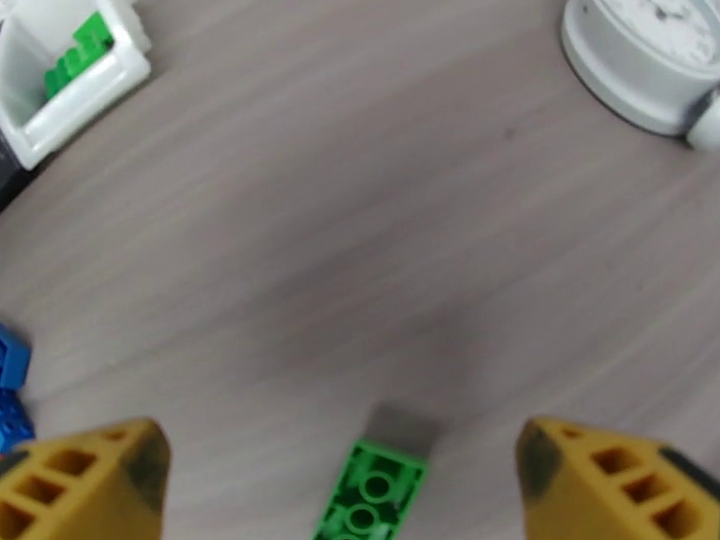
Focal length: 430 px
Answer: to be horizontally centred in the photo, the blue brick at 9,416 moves right.
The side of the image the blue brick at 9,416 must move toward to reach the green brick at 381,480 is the right.
